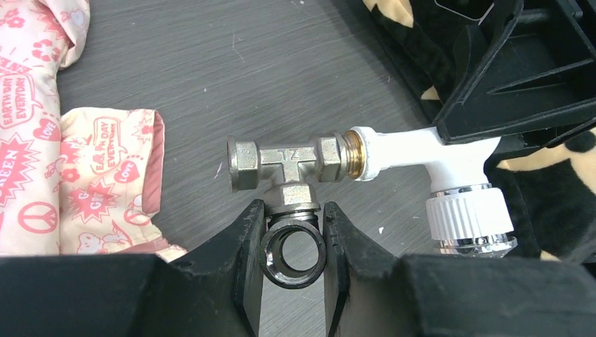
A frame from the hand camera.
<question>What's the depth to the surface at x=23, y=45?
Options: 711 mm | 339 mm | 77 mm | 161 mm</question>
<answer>339 mm</answer>
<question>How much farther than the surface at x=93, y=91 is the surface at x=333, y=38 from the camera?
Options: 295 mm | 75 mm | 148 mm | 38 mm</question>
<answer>148 mm</answer>
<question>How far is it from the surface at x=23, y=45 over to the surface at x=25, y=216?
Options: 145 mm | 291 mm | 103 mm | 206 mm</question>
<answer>206 mm</answer>
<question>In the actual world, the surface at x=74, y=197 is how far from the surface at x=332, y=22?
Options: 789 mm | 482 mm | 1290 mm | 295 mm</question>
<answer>482 mm</answer>
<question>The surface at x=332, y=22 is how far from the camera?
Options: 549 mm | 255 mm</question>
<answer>549 mm</answer>
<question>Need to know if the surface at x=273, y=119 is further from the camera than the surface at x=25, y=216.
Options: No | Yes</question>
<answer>Yes</answer>
